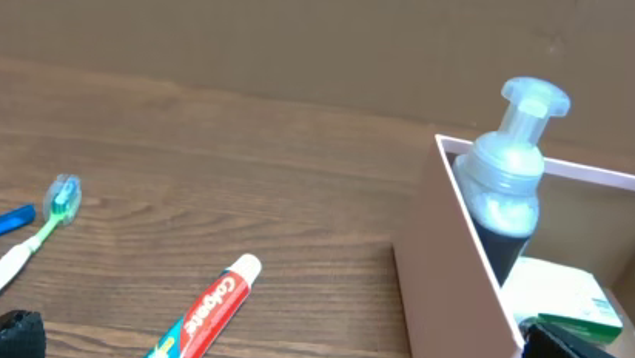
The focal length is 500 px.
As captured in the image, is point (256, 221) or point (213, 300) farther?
point (256, 221)

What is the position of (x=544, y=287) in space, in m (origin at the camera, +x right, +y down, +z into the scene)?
(0.158, 0.076, 0.363)

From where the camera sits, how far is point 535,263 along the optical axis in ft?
1.258

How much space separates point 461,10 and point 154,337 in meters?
0.476

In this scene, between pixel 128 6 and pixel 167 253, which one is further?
pixel 128 6

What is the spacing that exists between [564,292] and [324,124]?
305mm

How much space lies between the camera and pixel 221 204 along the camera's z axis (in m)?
0.406

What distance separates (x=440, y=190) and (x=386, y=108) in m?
0.330

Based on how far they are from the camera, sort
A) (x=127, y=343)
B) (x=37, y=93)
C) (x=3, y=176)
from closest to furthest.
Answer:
1. (x=127, y=343)
2. (x=3, y=176)
3. (x=37, y=93)

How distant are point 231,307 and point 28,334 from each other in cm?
22.4

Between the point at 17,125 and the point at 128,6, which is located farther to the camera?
the point at 128,6

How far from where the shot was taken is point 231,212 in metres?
0.401

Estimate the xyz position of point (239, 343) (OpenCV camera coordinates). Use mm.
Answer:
(-47, 97, 296)

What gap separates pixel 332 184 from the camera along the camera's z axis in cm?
47.0

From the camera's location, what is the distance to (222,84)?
590 mm

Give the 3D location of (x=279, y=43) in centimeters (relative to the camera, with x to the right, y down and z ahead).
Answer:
(-4.4, -15.5, 57.1)

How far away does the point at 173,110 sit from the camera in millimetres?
523

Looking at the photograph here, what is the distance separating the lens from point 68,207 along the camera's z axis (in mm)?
341

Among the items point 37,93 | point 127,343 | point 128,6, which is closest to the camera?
point 127,343

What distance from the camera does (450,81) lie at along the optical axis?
0.618 metres

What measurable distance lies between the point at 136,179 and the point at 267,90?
0.238m

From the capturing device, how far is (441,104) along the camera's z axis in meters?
0.635

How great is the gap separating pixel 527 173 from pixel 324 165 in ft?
0.776
